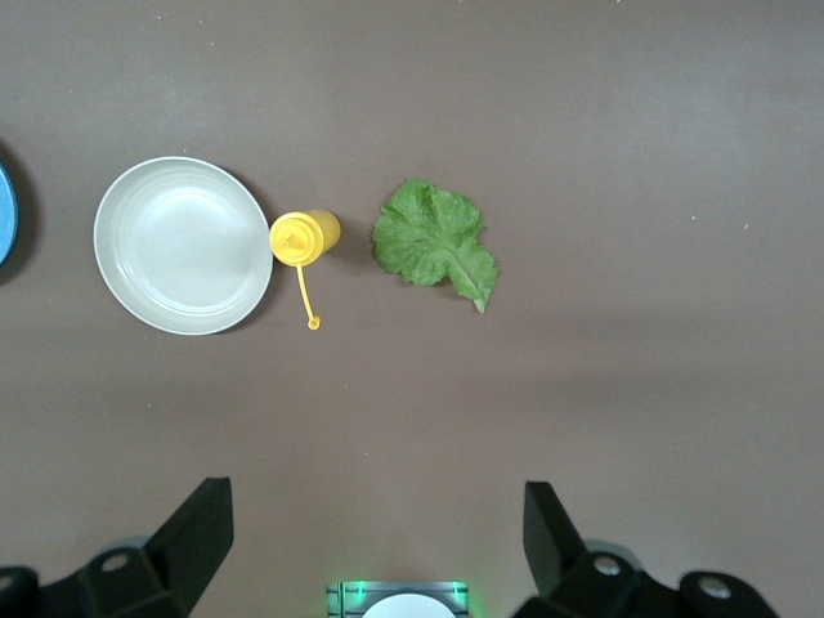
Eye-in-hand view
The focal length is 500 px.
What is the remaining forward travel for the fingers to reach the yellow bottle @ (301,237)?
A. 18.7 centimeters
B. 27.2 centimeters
B

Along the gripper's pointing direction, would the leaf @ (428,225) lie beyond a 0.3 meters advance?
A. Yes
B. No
A

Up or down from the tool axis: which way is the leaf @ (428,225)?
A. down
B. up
B

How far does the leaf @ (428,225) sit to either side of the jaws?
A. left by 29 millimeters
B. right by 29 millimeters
B

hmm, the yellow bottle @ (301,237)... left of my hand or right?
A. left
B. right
A

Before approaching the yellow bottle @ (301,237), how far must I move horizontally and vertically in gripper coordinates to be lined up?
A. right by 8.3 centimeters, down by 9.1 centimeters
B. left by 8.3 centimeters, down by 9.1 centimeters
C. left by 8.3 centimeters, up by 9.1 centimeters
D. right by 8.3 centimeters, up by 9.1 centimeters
C

